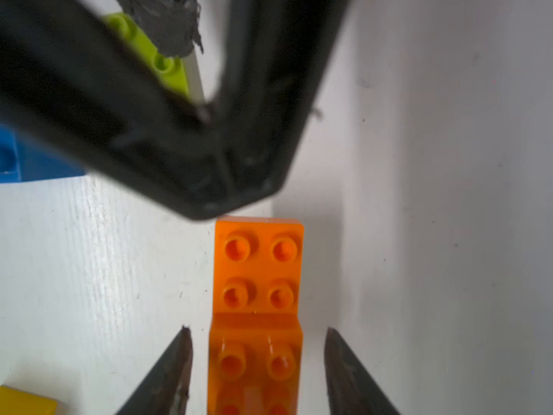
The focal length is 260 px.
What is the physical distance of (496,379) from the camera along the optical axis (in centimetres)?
18.5

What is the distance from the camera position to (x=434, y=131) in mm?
149

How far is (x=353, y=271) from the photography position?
0.155m

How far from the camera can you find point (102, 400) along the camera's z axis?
0.142 meters

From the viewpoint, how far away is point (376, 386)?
7.1cm

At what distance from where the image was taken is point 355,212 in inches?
5.87

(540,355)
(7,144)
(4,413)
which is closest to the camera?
(7,144)

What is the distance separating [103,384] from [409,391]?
18.5cm

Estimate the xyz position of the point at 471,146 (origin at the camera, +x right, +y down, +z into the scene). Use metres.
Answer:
(0.109, -0.033, 0.155)

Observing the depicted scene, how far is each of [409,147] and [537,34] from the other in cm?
9.0

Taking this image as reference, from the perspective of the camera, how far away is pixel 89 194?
12.3 centimetres

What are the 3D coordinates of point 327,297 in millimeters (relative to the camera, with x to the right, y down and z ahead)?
(29, 48, 155)

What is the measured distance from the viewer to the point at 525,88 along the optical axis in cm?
15.5

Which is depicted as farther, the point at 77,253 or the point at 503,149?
the point at 503,149

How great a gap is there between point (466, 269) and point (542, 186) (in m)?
0.063

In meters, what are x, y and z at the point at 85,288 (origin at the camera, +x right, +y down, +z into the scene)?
(-0.102, 0.041, 0.130)

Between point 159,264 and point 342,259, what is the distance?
102 millimetres

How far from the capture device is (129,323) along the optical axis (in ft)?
0.451

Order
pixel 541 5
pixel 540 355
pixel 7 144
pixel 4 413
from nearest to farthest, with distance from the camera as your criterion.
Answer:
pixel 7 144 < pixel 4 413 < pixel 541 5 < pixel 540 355

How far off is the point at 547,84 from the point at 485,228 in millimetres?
82

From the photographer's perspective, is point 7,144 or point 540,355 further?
point 540,355

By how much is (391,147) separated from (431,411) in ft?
0.526
